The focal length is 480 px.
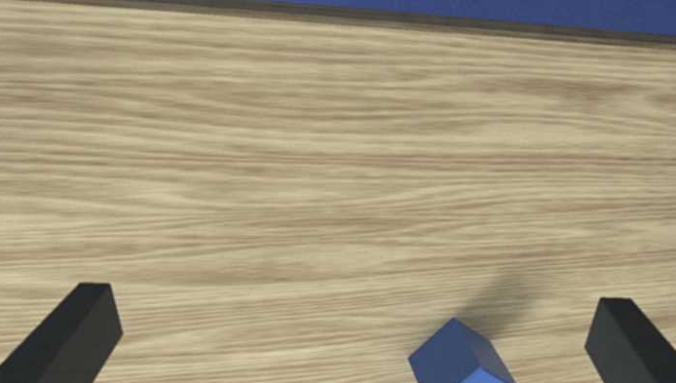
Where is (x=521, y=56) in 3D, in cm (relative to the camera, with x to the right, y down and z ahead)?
(6.7, -5.0, 17.3)

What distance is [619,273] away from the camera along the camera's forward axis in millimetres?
244

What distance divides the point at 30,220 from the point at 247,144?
77 millimetres

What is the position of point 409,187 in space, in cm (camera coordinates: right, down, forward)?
(2.9, -0.2, 19.2)

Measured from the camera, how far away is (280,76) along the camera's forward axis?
16.0 centimetres

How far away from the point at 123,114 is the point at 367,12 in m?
0.091

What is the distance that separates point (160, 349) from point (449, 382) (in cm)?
12.6

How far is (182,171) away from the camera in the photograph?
0.555 ft

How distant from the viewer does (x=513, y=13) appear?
101.7 centimetres

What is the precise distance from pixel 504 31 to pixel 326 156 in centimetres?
7.8

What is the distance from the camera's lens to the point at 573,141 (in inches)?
7.74

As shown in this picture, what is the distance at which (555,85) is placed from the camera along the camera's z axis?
0.182m

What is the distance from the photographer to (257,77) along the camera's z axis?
0.158 meters

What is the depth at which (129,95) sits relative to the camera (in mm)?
154
